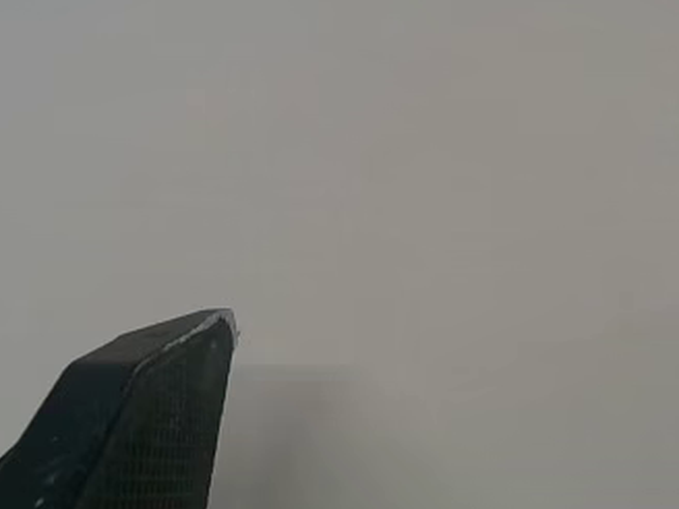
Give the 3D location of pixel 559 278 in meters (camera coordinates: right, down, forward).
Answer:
(0.032, 0.003, 0.115)

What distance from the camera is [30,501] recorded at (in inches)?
2.53

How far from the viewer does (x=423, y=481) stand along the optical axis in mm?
98

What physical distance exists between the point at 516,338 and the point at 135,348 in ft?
0.17

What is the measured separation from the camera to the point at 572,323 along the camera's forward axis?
0.358 feet

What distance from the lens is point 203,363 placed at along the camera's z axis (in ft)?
0.30

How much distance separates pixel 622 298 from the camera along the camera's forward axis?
0.11 m

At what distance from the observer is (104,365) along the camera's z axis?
78 mm

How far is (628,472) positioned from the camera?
0.306 ft

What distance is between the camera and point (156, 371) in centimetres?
8.0

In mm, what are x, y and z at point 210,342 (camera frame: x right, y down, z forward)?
(-14, 10, 94)

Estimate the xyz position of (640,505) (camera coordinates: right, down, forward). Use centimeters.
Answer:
(3.5, 2.9, 9.0)

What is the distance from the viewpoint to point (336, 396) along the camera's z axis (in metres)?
0.11
